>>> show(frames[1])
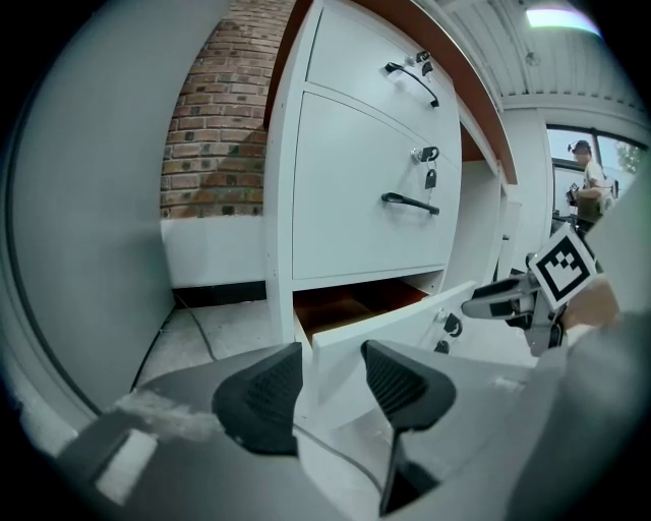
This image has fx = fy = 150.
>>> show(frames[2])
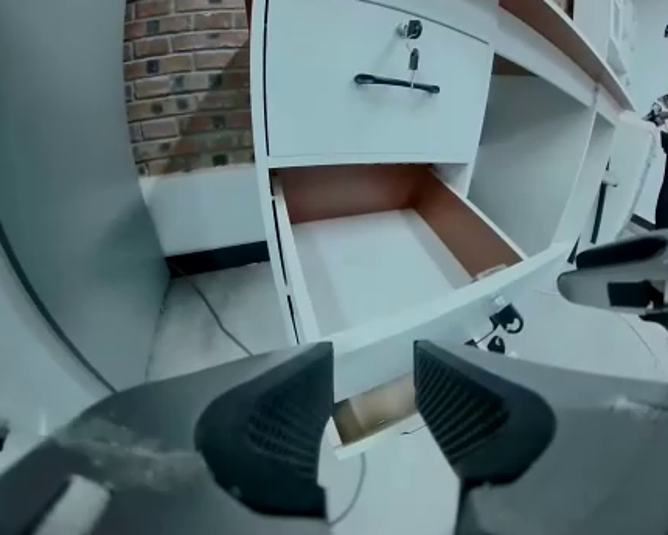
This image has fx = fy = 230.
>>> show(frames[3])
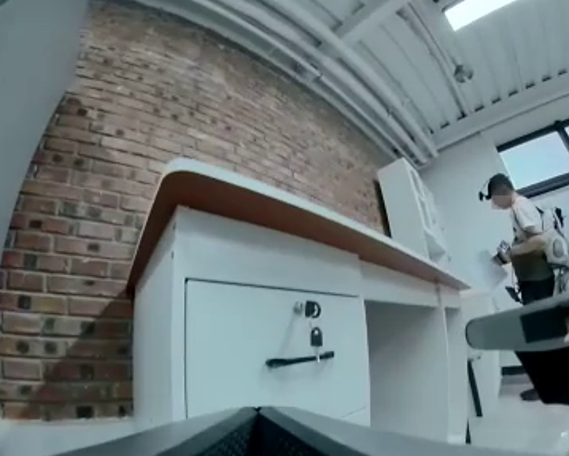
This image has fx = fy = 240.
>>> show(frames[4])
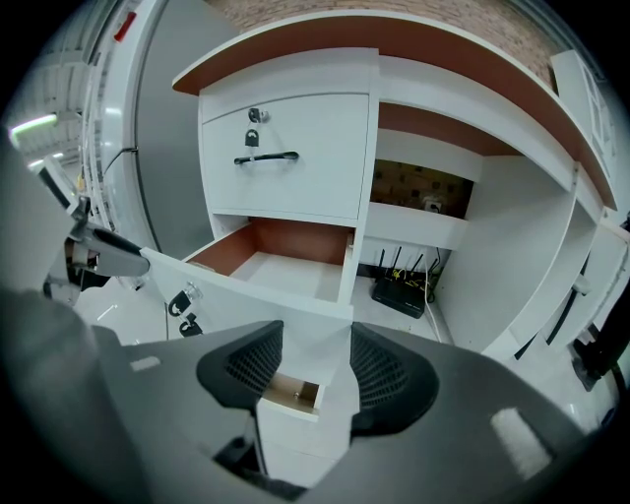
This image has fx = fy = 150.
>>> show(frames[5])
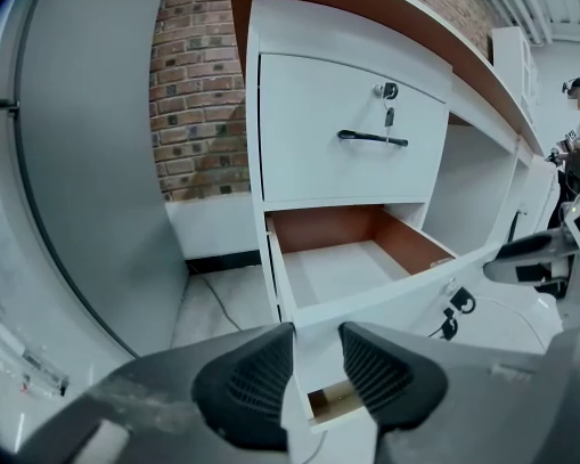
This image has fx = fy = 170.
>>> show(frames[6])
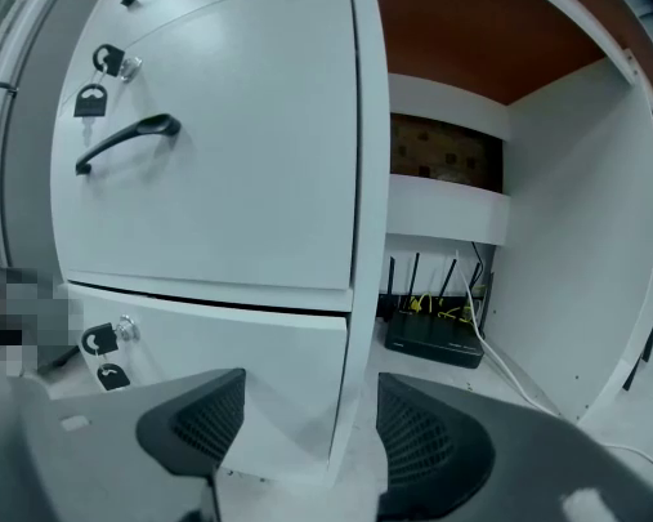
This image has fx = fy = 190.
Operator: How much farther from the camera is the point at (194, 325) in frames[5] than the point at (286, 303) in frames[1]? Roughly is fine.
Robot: 40 centimeters.
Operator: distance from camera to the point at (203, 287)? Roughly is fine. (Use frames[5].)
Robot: 71 centimeters.
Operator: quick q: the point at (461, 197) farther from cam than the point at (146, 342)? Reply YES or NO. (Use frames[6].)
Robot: YES.
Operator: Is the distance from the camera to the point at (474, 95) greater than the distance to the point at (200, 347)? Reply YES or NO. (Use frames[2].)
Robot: NO.
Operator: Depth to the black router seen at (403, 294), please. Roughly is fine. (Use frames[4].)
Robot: 64 centimeters.
